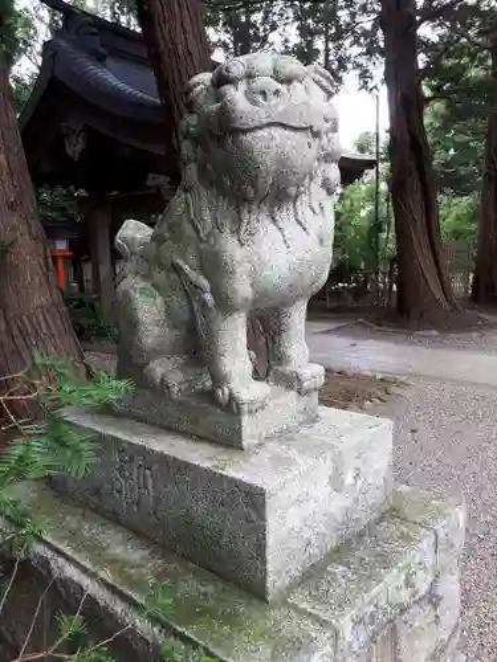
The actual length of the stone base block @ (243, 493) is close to 0.79 m.
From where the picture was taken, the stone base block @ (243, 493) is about 1.91 m away.
